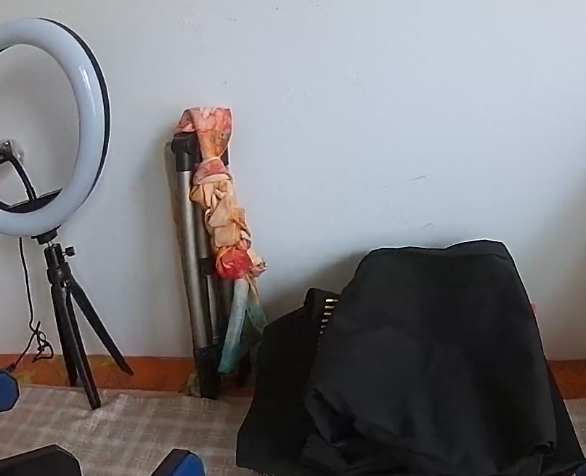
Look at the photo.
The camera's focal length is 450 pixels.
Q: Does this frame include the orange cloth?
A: Yes.
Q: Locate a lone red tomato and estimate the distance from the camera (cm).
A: No lone red tomato in view, so I can't say.
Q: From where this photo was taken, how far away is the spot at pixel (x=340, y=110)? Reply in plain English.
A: Relative to the camera, the spot at pixel (x=340, y=110) sits at a depth of 45.6 centimeters.
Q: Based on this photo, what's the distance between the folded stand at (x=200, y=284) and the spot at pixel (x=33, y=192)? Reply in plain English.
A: distance from the folded stand at (x=200, y=284) to the spot at pixel (x=33, y=192) is roughly 23.8 centimeters
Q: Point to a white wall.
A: (x=381, y=1)
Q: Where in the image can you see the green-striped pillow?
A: I can't tell, because I don't see any green-striped pillow.
